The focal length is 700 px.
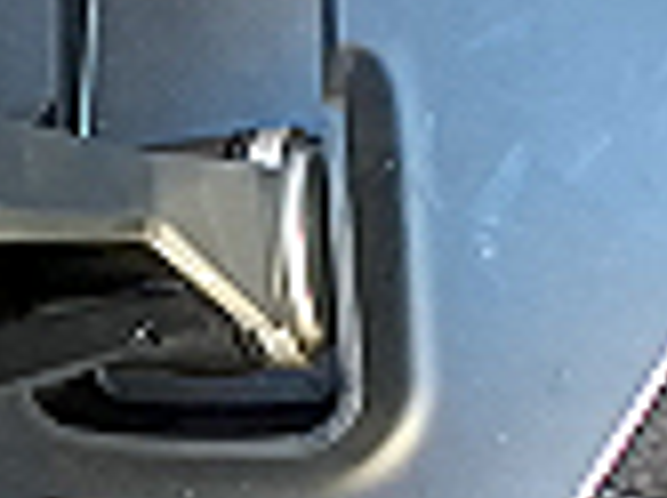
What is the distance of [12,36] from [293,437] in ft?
1.10

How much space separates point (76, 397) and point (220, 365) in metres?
0.10

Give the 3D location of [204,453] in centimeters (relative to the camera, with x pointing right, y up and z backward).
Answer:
(-7.4, -11.8, -39.4)

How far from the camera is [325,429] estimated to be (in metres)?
0.39

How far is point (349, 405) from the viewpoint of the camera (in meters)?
0.40

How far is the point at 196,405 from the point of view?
1.388 feet

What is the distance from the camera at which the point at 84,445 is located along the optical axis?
411mm

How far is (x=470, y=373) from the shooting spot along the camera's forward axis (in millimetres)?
385

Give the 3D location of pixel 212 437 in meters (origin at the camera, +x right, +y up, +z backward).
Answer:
(-0.069, -0.109, -0.396)

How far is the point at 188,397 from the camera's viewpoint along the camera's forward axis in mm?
427

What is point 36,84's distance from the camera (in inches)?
18.06

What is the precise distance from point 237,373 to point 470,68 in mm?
217

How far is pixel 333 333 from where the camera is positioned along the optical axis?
410mm

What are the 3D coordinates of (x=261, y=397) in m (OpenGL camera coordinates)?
(-0.044, -0.090, -0.422)

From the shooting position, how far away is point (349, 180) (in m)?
0.41
